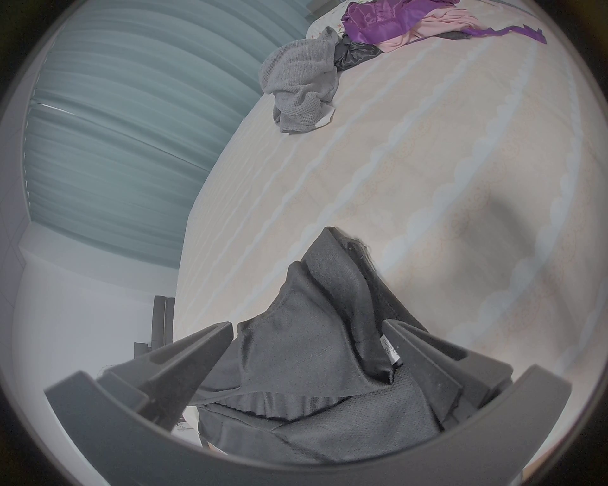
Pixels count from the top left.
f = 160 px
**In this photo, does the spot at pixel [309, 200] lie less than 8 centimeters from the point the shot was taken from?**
nope

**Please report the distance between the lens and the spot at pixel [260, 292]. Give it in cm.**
Maybe 21.4 centimeters.

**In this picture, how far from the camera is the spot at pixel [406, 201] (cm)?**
Maybe 11.6 centimeters.

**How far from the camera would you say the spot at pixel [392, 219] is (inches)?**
Approximately 4.8 inches.

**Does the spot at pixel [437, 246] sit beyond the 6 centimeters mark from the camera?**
yep

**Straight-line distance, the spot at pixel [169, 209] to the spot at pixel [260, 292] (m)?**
The distance is about 1.818 meters.

